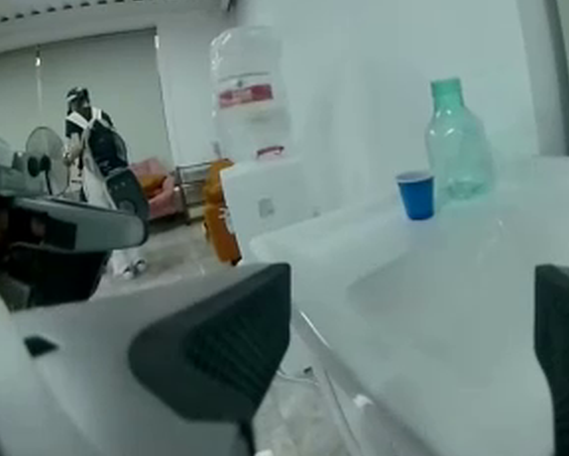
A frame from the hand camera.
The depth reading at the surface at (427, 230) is 44 cm.
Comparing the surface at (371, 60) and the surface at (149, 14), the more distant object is the surface at (149, 14).
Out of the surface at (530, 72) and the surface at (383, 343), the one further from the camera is the surface at (530, 72).
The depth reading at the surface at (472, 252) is 34 cm.
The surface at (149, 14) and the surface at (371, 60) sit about 390 cm from each other.
